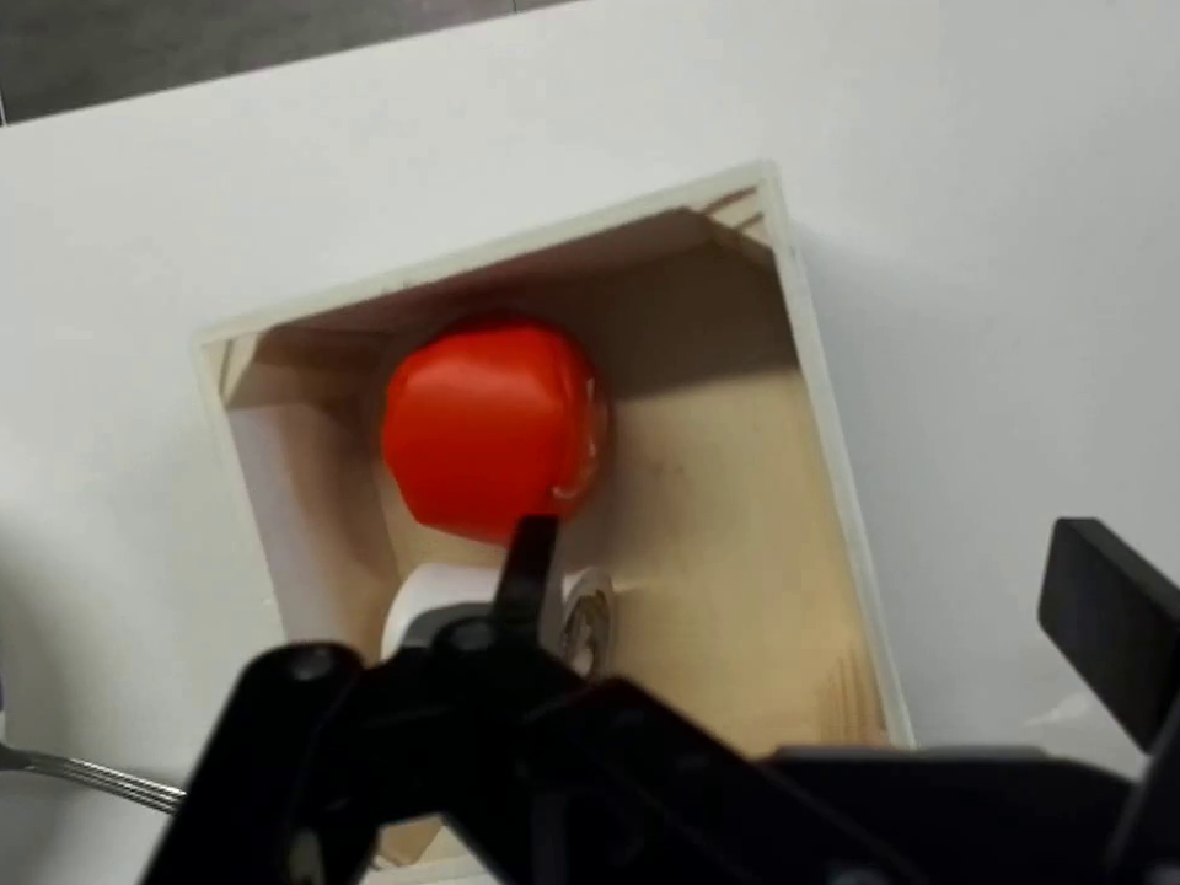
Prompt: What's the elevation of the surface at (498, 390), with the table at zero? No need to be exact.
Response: 2 in

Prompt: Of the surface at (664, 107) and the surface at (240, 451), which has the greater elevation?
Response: The surface at (240, 451)

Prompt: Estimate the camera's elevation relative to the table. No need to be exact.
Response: 9 in

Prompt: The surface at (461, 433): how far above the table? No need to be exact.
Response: 2 in

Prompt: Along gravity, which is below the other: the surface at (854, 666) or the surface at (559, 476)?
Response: The surface at (854, 666)

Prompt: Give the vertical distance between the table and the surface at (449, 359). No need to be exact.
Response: 2 in

